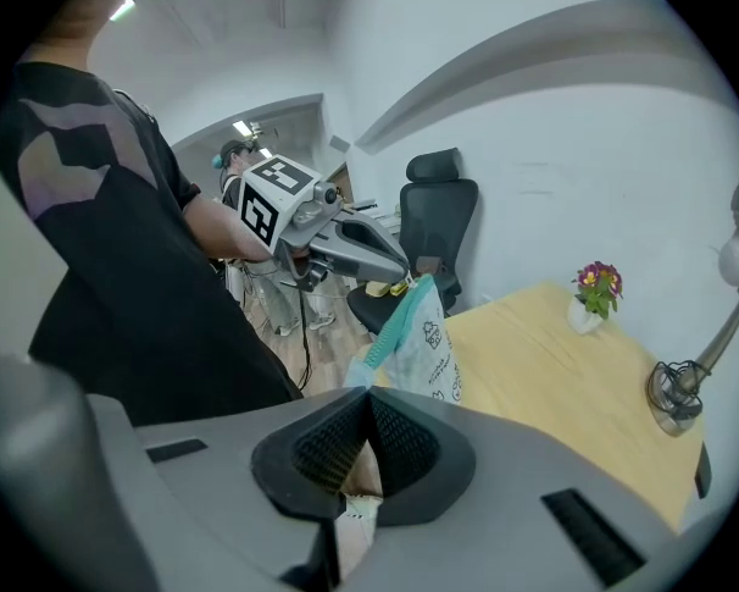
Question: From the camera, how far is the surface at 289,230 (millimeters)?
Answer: 173 millimetres

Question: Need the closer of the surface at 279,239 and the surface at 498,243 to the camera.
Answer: the surface at 279,239

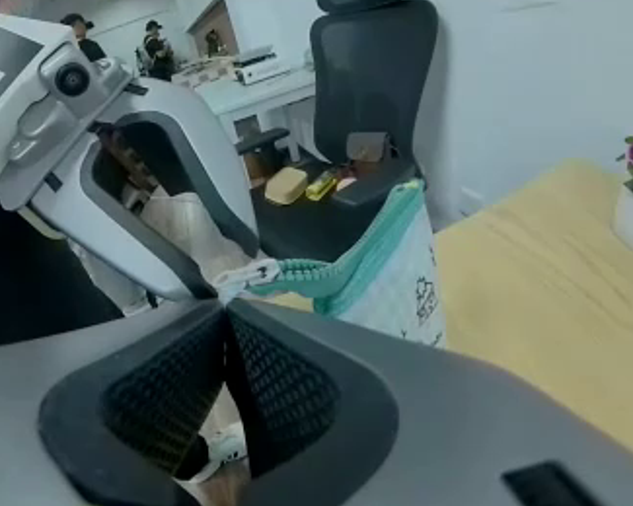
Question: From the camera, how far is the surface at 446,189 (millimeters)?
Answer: 1053 millimetres

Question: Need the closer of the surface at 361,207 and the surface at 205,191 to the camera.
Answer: the surface at 205,191

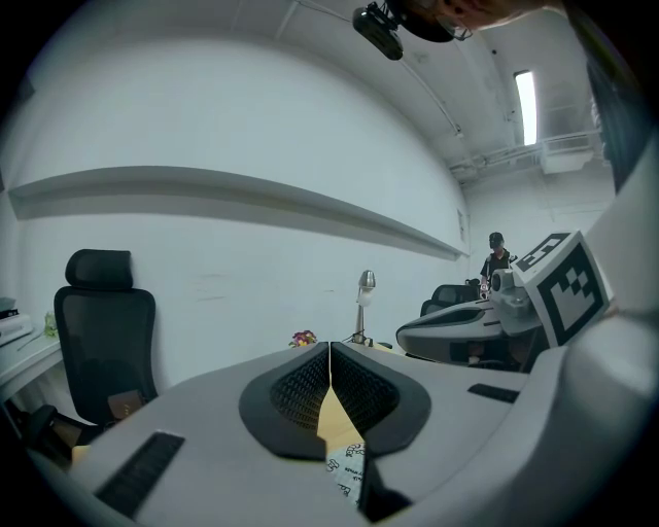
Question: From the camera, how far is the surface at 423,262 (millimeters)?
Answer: 1588 millimetres

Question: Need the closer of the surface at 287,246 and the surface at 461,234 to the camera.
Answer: the surface at 287,246

